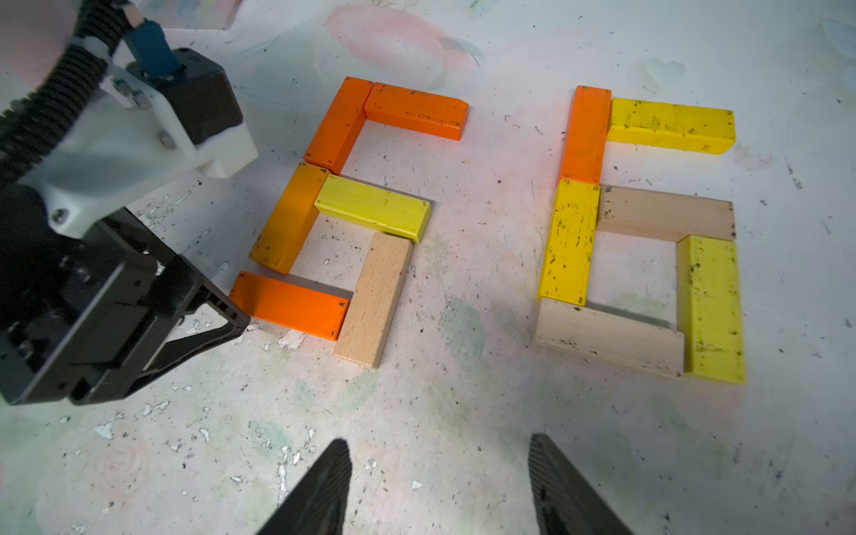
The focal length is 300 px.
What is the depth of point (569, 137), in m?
0.242
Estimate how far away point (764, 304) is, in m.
0.206
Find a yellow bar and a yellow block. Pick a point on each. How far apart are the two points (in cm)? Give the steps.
Yellow bar: pixel (390, 212), depth ≈ 23.6 cm
Yellow block: pixel (697, 129), depth ≈ 23.4 cm
Offset in the image plane ≈ 24.7 cm
Depth offset = 23.6 - 23.4 = 0.2 cm
Straight-line distance = √(offset in the image plane² + depth offset²) = √(24.7² + 0.2²) = 24.7 cm
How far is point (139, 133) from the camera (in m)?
0.124
